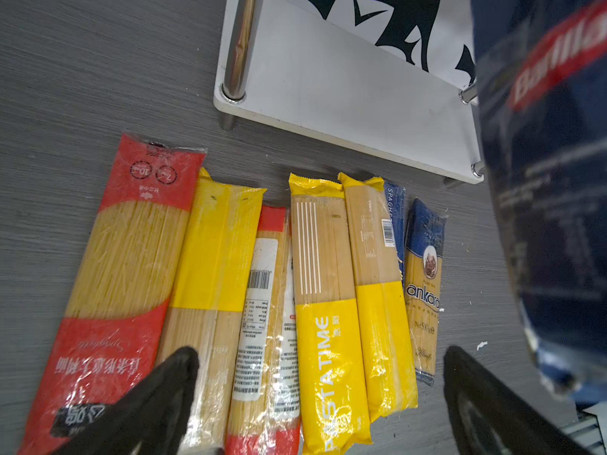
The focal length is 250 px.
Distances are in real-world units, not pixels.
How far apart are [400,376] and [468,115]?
1.629 feet

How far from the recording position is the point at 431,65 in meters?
0.598

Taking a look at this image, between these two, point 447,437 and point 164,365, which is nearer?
point 164,365

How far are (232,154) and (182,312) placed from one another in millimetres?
202

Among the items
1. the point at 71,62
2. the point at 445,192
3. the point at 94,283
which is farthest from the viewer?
the point at 445,192

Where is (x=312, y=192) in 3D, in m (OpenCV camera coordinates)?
(0.013, -0.046, 0.346)

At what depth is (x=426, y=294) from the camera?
40.6 centimetres

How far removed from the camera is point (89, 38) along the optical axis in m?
0.321

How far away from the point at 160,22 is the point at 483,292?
709mm

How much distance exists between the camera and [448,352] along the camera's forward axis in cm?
8.5

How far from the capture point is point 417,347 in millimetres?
375

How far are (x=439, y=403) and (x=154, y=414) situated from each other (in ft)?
1.513

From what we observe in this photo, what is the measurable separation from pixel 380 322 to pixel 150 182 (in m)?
0.314

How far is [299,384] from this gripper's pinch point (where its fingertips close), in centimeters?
23.2

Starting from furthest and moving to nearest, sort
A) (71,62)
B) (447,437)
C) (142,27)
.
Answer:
(447,437) > (142,27) > (71,62)

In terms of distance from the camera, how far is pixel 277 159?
0.388 metres

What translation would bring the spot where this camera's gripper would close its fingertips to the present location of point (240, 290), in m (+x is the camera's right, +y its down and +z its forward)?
(-0.074, 0.019, 0.200)

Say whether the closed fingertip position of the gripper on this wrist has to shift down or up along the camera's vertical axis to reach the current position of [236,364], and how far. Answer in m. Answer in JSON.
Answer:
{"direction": "down", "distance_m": 0.089}

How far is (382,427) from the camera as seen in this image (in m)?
0.359

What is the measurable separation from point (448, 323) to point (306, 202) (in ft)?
1.112

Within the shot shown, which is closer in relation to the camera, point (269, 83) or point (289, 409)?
point (289, 409)

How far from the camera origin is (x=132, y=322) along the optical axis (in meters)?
0.251

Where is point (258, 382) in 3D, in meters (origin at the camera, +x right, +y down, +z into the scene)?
(-0.047, 0.152, 0.274)

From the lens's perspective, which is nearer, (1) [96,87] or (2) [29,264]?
(2) [29,264]

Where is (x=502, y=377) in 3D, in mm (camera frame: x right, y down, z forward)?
(375, 263, 469)

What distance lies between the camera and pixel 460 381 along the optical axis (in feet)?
0.251

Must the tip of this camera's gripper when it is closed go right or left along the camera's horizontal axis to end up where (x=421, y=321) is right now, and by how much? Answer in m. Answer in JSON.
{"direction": "right", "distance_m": 0.180}
